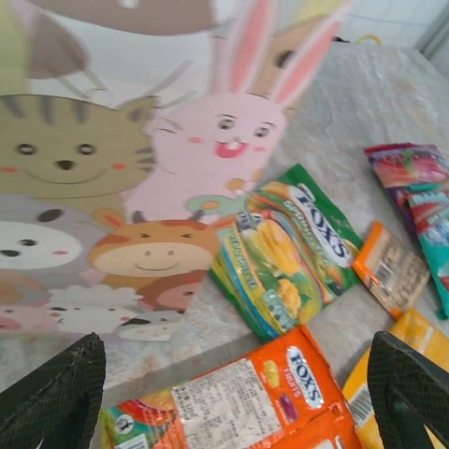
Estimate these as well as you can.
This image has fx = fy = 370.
hand lateral shift for the green packet at (282,267) = right 39 mm
sideways offset of the yellow packet at (412,329) from fingertips = right 158 mm
remaining stroke from the gripper tips to the orange packet at (394,273) = 228 mm
fingertip-to-orange packet at (394,273) lateral offset = right 157 mm
